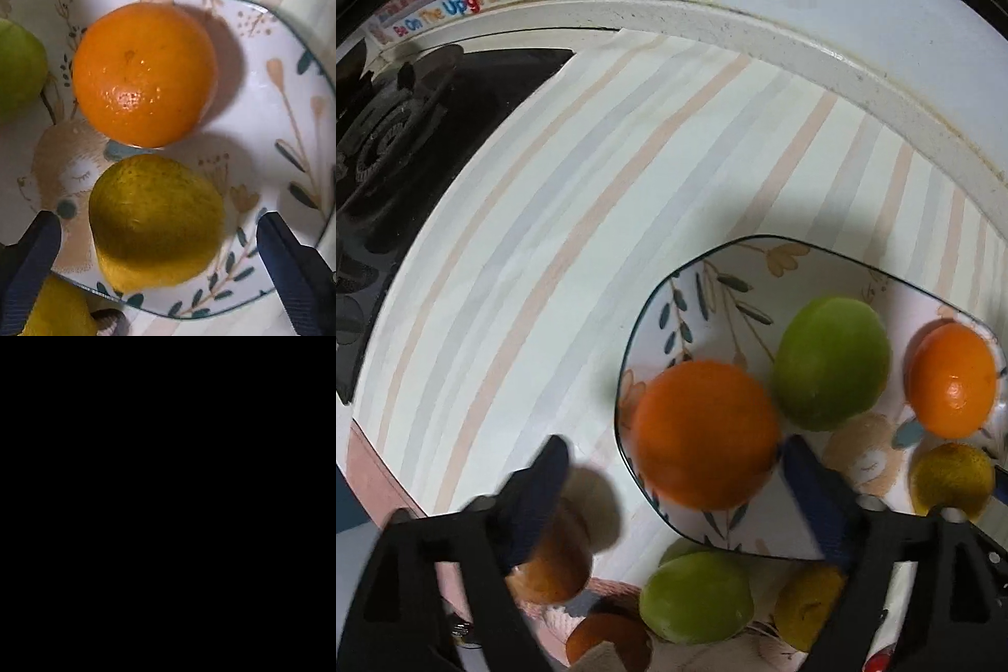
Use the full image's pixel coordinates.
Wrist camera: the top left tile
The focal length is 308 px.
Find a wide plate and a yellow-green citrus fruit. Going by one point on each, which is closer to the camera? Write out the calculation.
Wide plate: pixel (288, 115), depth: about 13.6 cm
Yellow-green citrus fruit: pixel (154, 218), depth: about 10.6 cm
Compare the depths: 10.6 < 13.6
Closer to the camera: yellow-green citrus fruit
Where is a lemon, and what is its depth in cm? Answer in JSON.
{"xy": [56, 322], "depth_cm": 13.2}
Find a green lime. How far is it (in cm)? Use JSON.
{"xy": [1, 70], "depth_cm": 14.0}
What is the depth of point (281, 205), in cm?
13.5
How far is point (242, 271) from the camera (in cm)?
13.3
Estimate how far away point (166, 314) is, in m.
0.132
